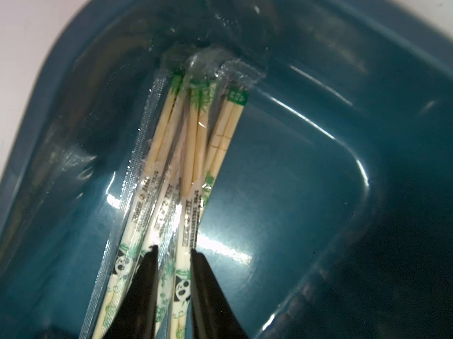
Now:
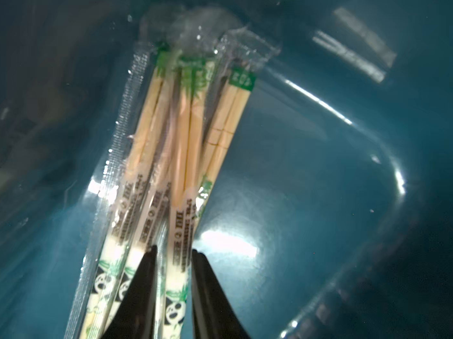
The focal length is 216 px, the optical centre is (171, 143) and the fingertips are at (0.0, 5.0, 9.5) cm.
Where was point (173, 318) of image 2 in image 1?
[182, 295]
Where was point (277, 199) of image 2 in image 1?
[267, 193]
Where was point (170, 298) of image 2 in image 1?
[179, 276]
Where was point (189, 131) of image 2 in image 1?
[196, 135]
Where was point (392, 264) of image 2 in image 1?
[362, 246]
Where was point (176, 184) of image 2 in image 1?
[185, 177]
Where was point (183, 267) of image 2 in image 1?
[190, 248]
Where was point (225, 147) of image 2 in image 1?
[224, 149]
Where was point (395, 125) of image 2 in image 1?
[357, 132]
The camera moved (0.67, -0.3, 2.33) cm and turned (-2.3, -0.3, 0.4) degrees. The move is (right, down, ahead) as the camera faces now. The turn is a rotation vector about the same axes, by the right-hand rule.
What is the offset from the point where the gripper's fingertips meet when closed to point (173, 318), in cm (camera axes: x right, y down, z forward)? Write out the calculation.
In image 1: (182, 295)
Lens distortion: small
With the camera's turn undone = (182, 295) rotated by (2.3, 0.3, -0.4) degrees = (184, 282)
Parallax in y = 282 - 318 = -36 px
Pixels from centre = 282 - 143 = 139 px
Depth = (focal length · move down - pixels from centre · move ahead) / parallax = (216 · (-0.3) - 139 · 2.33) / (-36) = (-64.8 - 323.87) / (-36) = -388.67 / (-36) = 10.8 cm
Right of the camera ≈ 0.1 cm
Down from the camera ≈ 8.2 cm
Offset = (right, down, depth) - fingertips = (0.1, 8.2, 10.8) - (0.0, 5.0, 9.5) = (0.1, 3.2, 1.3) cm
Would the fingertips close on that exact spot? no
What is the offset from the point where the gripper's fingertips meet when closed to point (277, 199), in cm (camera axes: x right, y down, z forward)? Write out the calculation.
In image 1: (267, 193)
Lens distortion: small
With the camera's turn undone = (267, 193) rotated by (2.3, 0.3, -0.4) degrees = (268, 183)
Parallax in y = 183 - 199 = -16 px
Pixels from centre = 183 - 143 = 40 px
Depth = (focal length · move down - pixels from centre · move ahead) / parallax = (216 · (-0.3) - 40 · 2.33) / (-16) = (-64.8 - 93.2) / (-16) = -158 / (-16) = 9.9 cm
Right of the camera ≈ 4.8 cm
Down from the camera ≈ 2.4 cm
Offset = (right, down, depth) - fingertips = (4.8, 2.4, 9.9) - (0.0, 5.0, 9.5) = (4.8, -2.6, 0.4) cm
Would the fingertips close on that exact spot? no
